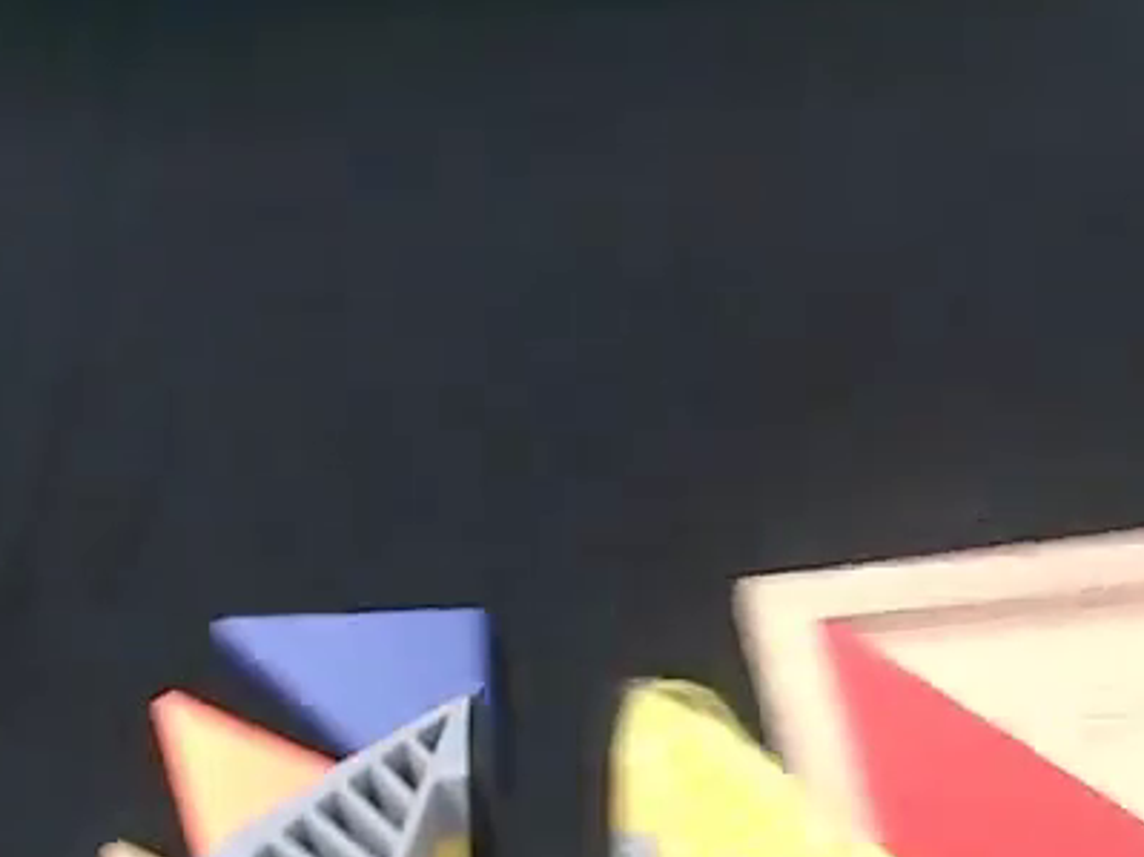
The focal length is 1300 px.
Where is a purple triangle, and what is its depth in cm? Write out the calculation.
Position in the image: (362, 660)
Opposite edges: (261, 687), (490, 677)
Size in pixels = sqrt((490 - 261)^2 + (687 - 677)^2) = 229 px
True size: about 4.1 cm
Distance = focal length * true size / size in pixels = 1300 * 4.1 / 229 = 23.3 cm
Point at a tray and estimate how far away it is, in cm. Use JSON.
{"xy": [1010, 594], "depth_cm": 24.3}
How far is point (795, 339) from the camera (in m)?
0.278
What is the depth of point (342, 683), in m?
0.220
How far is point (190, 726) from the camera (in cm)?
21.6
